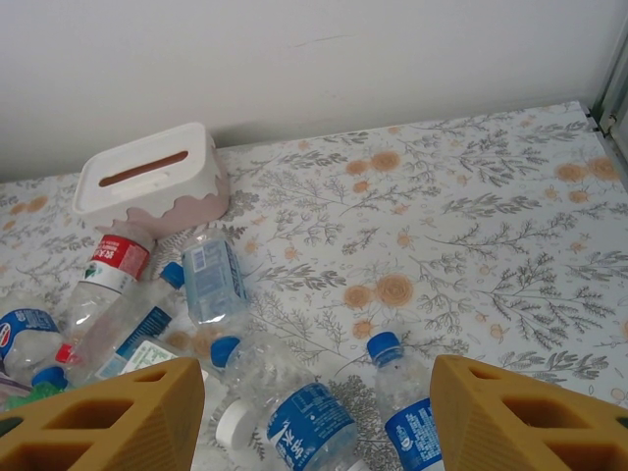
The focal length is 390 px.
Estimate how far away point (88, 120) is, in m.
0.673
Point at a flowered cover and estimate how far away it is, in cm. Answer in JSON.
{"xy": [469, 235], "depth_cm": 43.7}
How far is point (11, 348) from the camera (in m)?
0.435
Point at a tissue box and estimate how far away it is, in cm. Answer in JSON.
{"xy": [162, 182], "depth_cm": 49.2}
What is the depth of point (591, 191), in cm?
43.4
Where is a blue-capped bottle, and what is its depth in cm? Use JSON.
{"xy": [310, 429], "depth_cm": 29.6}
